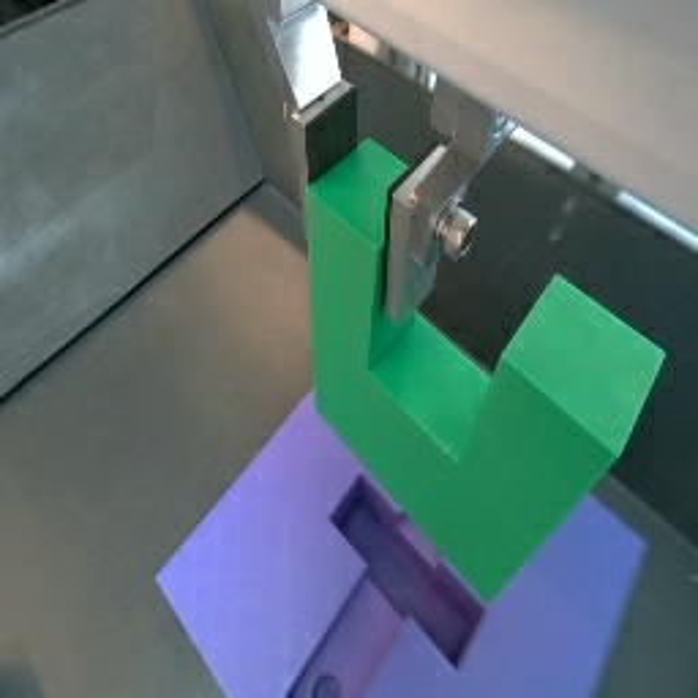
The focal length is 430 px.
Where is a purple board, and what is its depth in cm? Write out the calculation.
Location: (304, 579)
Edges: (203, 521), (602, 668)
Size in pixels = √((602 - 203)² + (668 - 521)²) = 425 px
True size ≈ 25.7 cm
Distance = focal length · true size / size in pixels = 430 · 25.7 / 425 = 26.0 cm
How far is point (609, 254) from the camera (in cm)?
30.1
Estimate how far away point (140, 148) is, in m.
0.452
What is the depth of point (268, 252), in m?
0.475
